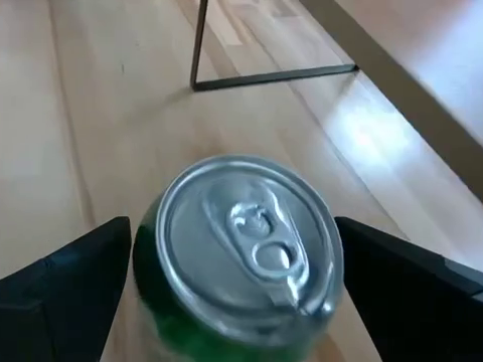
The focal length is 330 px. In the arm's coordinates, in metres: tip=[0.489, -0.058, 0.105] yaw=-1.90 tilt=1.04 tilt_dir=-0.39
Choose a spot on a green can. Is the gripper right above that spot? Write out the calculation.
Green can: pixel (234, 250)
Where the gripper would land: (239, 233)
Offset right in the image ≈ -0.005 m
Offset up in the image ≈ -0.016 m
Image right, in the arm's axes = (cos(yaw), sin(yaw)) = (cos(-1.90), sin(-1.90)) = (-0.323, -0.946)
Image up, in the arm's axes = (-sin(yaw), cos(yaw)) = (0.946, -0.323)
Move = offset right × image right + offset up × image up = -0.005 × (-0.323, -0.946) + (-0.016) × (0.946, -0.323) = (-0.014, 0.010) m
Target = tip + move = (0.489, -0.058) + (-0.014, 0.010) = (0.475, -0.048) m
Length of the move = √((-0.014)² + 0.010²) = 0.017 m
Lined up (within 0.02 m)? 0.017 < 0.02, so yes
